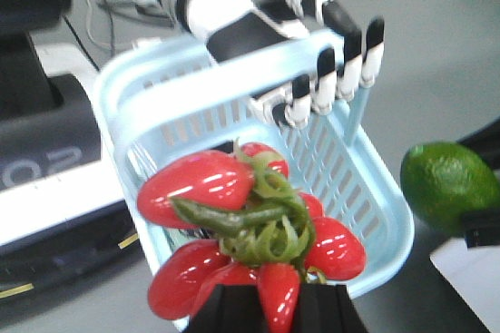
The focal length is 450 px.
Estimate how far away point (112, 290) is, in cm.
107.2
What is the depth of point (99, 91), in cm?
43.4
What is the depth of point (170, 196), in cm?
11.8
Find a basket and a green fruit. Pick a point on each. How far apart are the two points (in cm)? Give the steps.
Basket: at (166, 103), depth ~ 31.1 cm
Green fruit: at (446, 181), depth ~ 30.9 cm
Offset in the image plane ~ 20.1 cm
Depth offset = 31.1 - 30.9 = 0.2 cm
Distance = sqrt(offset in the image plane**2 + depth offset**2) = sqrt(20.1**2 + 0.2**2) = 20.1 cm
